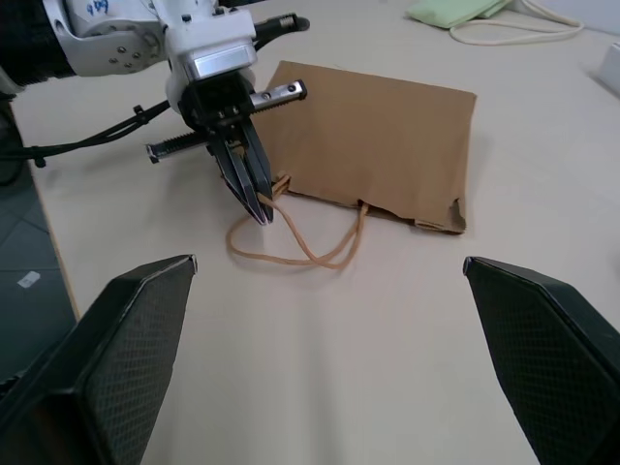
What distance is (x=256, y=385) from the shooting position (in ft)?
0.69

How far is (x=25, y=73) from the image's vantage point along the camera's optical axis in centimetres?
25.2

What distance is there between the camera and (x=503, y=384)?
0.09m

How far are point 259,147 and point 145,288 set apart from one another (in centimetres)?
19.3

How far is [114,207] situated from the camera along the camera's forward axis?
312 millimetres

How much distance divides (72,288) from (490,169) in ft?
1.14

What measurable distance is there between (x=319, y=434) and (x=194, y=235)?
16.7 cm

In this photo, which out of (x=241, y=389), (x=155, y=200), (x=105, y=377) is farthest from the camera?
(x=155, y=200)

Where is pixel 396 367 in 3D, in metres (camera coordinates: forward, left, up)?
(0.212, -0.051, -0.075)

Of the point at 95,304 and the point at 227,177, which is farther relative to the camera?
the point at 227,177

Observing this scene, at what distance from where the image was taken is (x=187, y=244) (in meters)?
0.28

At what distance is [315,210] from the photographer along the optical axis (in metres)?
0.30

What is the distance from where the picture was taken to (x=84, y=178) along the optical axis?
0.34 metres

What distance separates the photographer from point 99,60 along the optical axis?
26.0cm

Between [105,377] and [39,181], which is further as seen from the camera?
[39,181]

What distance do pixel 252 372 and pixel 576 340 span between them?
18.2 cm

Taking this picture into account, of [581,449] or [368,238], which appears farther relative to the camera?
[368,238]

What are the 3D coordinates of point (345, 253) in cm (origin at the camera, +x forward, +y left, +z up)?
(27.3, -2.9, -1.5)

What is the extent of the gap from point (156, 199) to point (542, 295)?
30.2cm

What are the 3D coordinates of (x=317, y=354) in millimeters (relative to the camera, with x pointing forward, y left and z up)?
(221, -7, -71)

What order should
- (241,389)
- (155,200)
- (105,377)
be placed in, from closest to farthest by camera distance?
(105,377) → (241,389) → (155,200)

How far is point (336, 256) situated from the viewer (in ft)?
0.89

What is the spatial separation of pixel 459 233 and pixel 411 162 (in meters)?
0.07
